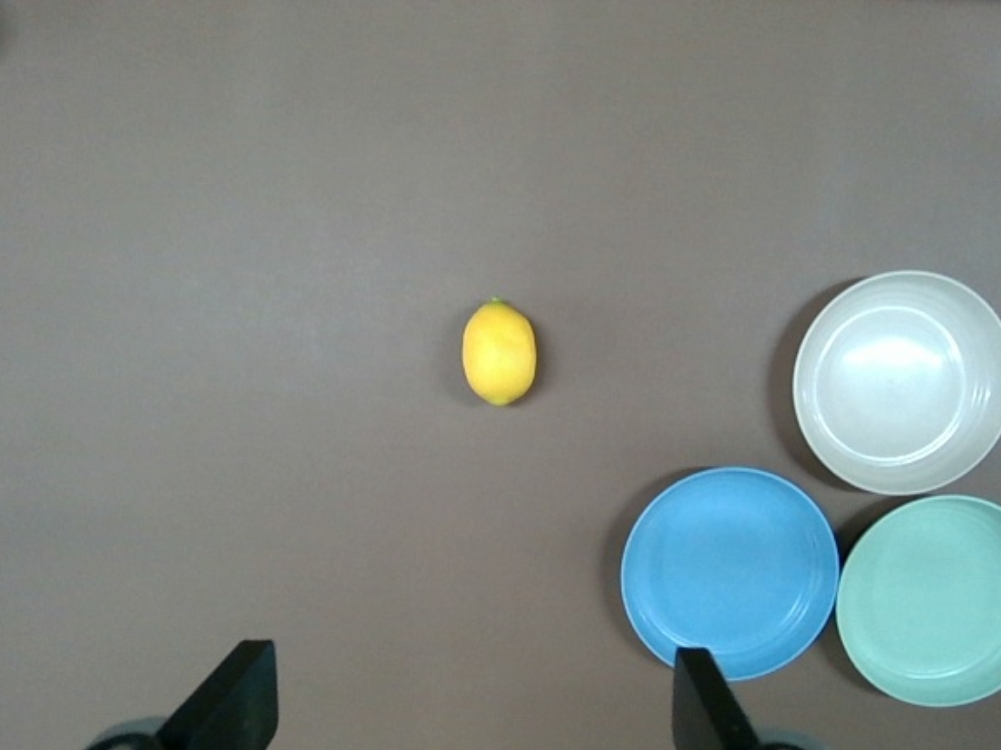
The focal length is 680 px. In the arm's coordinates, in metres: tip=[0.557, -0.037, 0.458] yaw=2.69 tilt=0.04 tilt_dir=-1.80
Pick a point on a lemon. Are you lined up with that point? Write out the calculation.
Lemon: at (500, 352)
Spot straight below the gripper: (513, 467)
Gap right in the image ≈ -0.007 m
Gap up in the image ≈ 0.102 m
Image right, in the arm's axes = (cos(yaw), sin(yaw)) = (cos(2.69), sin(2.69)) = (-0.900, 0.436)
Image up, in the arm's axes = (-sin(yaw), cos(yaw)) = (-0.436, -0.900)
Move = gap right × image right + gap up × image up = -0.007 × (-0.900, 0.436) + 0.102 × (-0.436, -0.900) = (-0.038, -0.095) m
Goal = tip + move = (0.557, -0.037) + (-0.038, -0.095) = (0.519, -0.132) m
Length of the move = √((-0.038)² + (-0.095)²) = 0.102 m
Lined up (within 0.02 m)? 0.102 ≥ 0.02, so no
